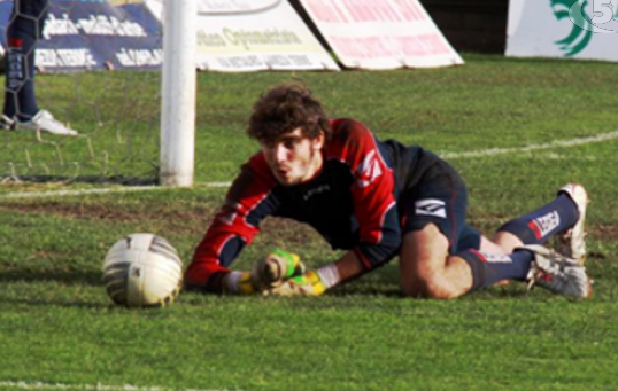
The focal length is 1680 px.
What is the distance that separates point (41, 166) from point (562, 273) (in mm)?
5141

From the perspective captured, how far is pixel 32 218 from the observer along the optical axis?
8.64m

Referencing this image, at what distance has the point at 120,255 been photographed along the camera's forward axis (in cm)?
657

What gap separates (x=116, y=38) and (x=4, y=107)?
5.81 meters

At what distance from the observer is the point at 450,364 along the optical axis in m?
5.51

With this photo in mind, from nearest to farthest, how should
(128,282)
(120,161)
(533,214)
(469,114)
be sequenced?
1. (128,282)
2. (533,214)
3. (120,161)
4. (469,114)

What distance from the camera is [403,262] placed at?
22.3 feet

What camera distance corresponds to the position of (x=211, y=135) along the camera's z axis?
13506 mm

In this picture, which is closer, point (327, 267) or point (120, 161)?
point (327, 267)

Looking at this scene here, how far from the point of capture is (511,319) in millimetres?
6376

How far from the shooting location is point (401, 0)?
23.5 m

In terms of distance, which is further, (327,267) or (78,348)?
(327,267)

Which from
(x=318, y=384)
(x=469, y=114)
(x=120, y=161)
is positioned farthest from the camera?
(x=469, y=114)

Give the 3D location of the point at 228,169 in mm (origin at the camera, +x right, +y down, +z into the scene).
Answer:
(-549, -179, 11366)

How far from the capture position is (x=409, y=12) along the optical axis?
23.6m

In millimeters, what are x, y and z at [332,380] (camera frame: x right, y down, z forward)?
(73, 577, 5227)

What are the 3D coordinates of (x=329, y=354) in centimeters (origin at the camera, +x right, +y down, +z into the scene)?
(7, 54, 562)

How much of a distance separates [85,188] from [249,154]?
2376 mm

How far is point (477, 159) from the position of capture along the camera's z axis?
12.1m

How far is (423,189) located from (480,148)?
599 centimetres

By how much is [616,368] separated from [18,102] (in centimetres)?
755

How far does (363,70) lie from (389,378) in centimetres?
1618

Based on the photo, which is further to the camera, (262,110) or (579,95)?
(579,95)
